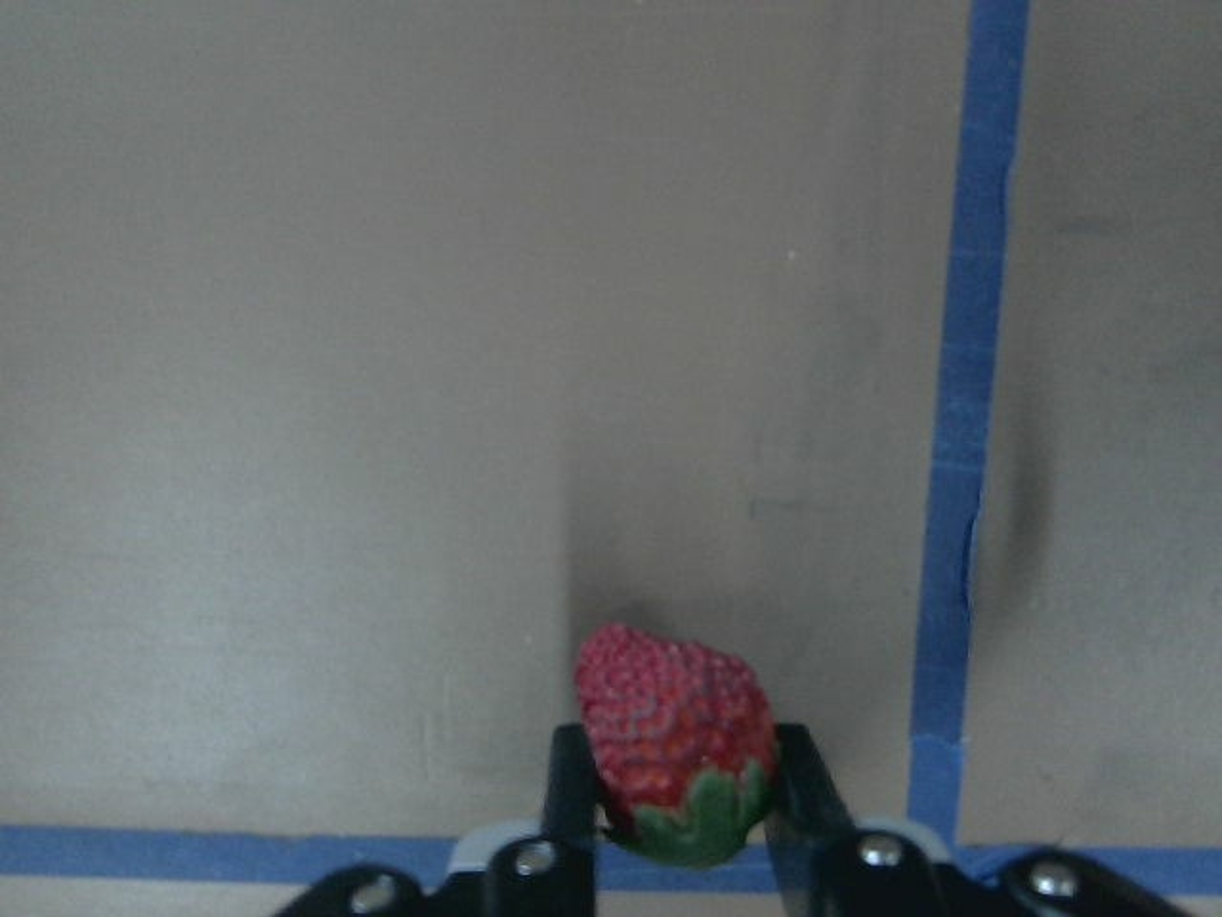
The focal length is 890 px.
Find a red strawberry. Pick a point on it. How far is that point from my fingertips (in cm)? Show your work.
Where the fingertips would meet: pixel (681, 780), depth ≈ 16.0 cm
Red strawberry: pixel (676, 717), depth ≈ 13.4 cm
Forward = object depth - fingertip depth = 13.4 - 16.0 = -2.6 cm
Right of the fingertips ≈ -0.3 cm
Down from the fingertips ≈ -1.9 cm
Total distance = √(forward² + right² + down²) = √((-2.6)² + (-0.3)² + (-1.9)²) = 3.2 cm
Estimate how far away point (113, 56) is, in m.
0.143
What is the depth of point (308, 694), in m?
0.159
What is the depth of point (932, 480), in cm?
15.9
